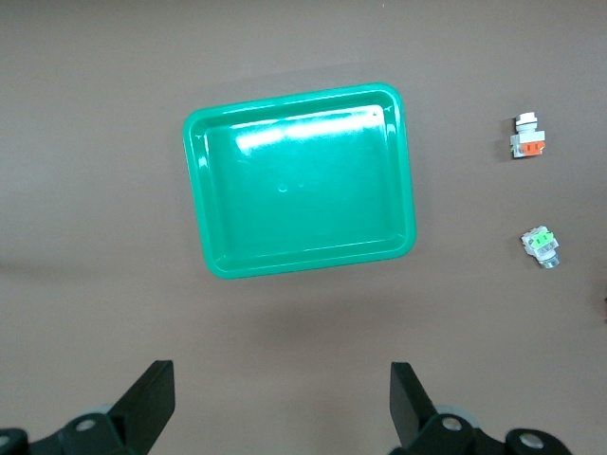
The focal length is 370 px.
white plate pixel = no white plate visible
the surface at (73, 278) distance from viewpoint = 0.620 metres
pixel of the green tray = (299, 180)
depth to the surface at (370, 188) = 0.581 metres
